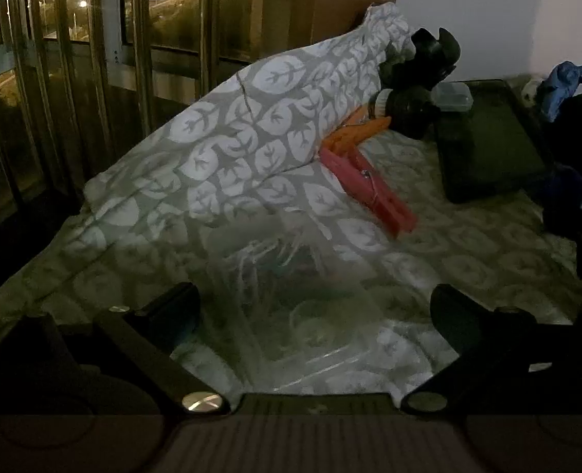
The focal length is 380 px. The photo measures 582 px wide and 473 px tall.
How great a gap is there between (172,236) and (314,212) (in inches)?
2.59

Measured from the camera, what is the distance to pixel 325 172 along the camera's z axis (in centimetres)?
20.0

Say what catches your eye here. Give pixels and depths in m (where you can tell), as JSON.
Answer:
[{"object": "leaf cloth", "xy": [223, 135], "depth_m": 0.184}, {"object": "crinkled clear plastic bag", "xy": [299, 305]}, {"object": "dark tray", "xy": [490, 145], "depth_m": 0.215}, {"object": "small clear box", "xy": [454, 96]}, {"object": "orange clothespin", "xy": [353, 135], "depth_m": 0.222}, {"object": "pink clothespin", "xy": [369, 187], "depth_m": 0.185}]

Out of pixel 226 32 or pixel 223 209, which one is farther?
pixel 226 32

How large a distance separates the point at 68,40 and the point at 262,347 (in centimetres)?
60.3

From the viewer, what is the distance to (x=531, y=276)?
0.151 metres

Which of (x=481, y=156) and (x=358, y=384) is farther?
(x=481, y=156)

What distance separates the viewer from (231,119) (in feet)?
0.604

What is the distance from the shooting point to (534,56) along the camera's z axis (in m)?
0.248

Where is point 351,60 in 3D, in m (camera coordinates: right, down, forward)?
(0.033, -0.099, 0.199)

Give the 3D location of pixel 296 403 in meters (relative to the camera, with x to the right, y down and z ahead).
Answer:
(0.001, 0.030, 0.063)

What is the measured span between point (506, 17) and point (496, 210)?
0.182 meters

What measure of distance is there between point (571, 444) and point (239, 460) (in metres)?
0.052

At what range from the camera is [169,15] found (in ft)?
1.365

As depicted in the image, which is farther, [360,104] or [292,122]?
[360,104]

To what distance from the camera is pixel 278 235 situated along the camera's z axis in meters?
0.165

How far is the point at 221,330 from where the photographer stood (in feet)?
0.423

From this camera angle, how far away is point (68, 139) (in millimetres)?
614
